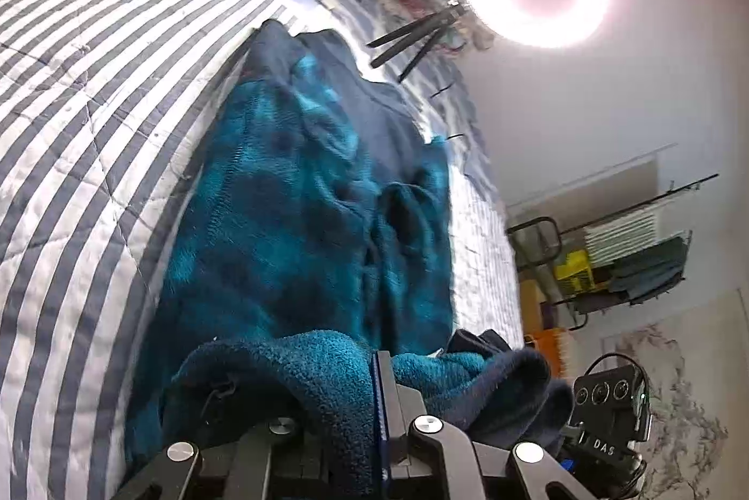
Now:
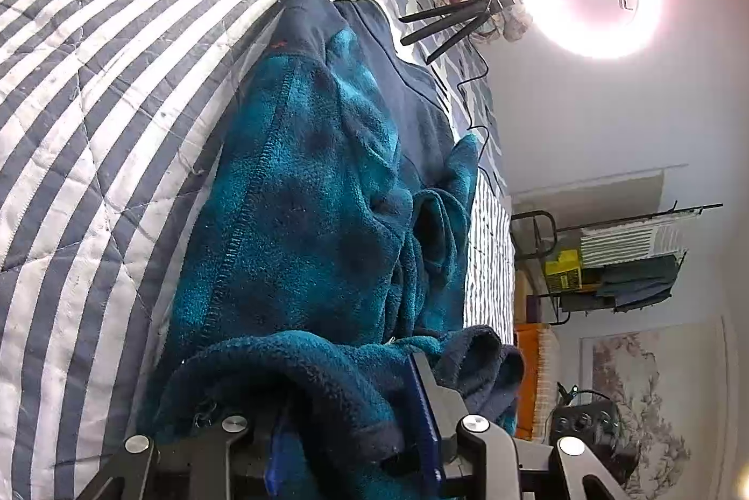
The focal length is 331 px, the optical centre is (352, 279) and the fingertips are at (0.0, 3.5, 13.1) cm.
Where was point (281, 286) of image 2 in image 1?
[256, 258]
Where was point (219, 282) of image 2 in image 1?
[202, 249]
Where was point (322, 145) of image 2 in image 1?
[285, 146]
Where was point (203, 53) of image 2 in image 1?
[185, 87]
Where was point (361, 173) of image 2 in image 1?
[321, 165]
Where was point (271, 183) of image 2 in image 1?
[243, 175]
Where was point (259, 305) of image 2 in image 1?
[238, 273]
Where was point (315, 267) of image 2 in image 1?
[285, 243]
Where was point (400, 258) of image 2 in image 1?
[372, 239]
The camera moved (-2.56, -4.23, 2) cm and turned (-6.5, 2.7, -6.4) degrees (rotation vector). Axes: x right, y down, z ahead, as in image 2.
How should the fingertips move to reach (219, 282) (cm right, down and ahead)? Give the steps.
In image 1: (202, 249)
Lens distortion: small
Without the rotation = (202, 249) rotated by (6.5, -2.7, 6.4) degrees = (186, 191)
Disparity in y = 191 − 282 = -91 px
Pixels from centre = 191 − 279 = -88 px
Depth = (focal length × move down − pixels from centre × move ahead) / disparity = (331 × (-4.23) − (-88) × 2) / (-91) = (-1400.13 − (-176)) / (-91) = -1224.13 / (-91) = 13.5 cm
Right of the camera ≈ -5.7 cm
Down from the camera ≈ 0.1 cm
From the fingertips = (right, down, depth) − fingertips = (-5.7, 0.1, 13.5) − (0.0, 3.5, 13.1) = (-5.7, -3.4, 0.4) cm
Between the fingers? no
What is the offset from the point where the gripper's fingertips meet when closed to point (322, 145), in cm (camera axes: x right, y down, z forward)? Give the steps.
In image 1: (285, 146)
Lens distortion: too large to triangulate
Estimated depth ≈ 16.8 cm
Right of the camera ≈ -1.7 cm
Down from the camera ≈ -7.2 cm
From the fingertips = (right, down, depth) − fingertips = (-1.7, -7.2, 16.8) − (0.0, 3.5, 13.1) = (-1.7, -10.7, 3.7) cm
Between the fingers? no
